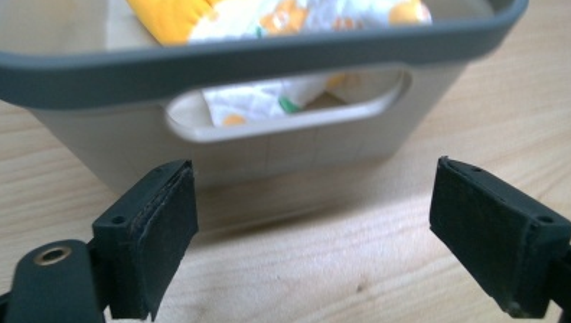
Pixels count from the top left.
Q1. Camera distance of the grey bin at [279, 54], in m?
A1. 0.088

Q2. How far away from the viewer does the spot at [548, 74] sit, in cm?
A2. 23.9

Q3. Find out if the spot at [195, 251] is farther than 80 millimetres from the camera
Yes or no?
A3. Yes.

